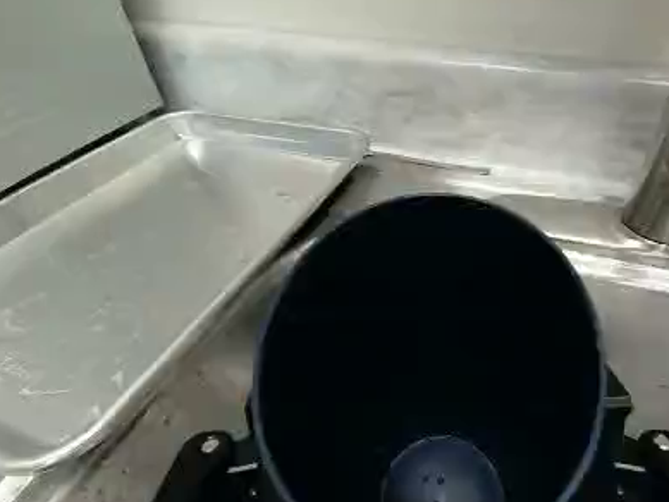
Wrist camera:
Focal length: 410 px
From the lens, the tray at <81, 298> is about 311 mm away.
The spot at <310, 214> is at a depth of 319 mm.
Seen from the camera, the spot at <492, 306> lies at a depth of 128 mm.
